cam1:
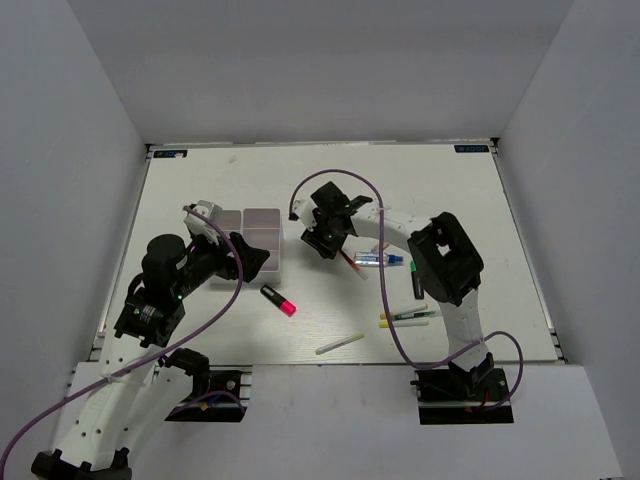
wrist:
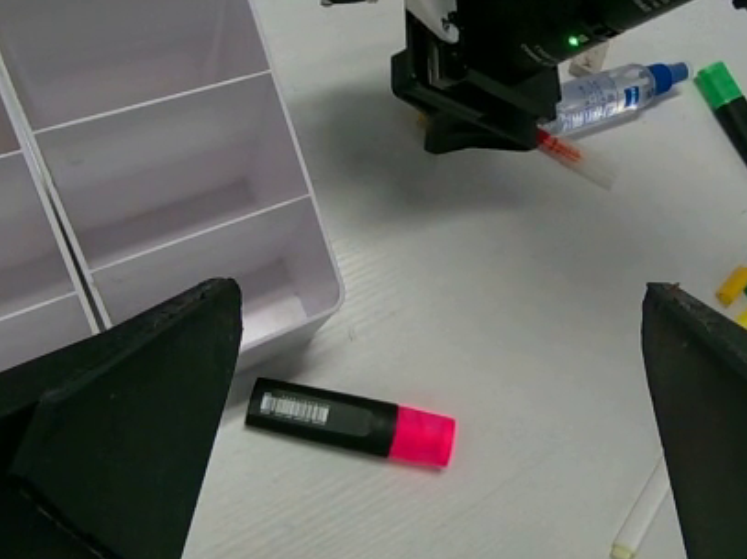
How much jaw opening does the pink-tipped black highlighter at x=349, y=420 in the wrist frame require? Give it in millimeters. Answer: 27 millimetres
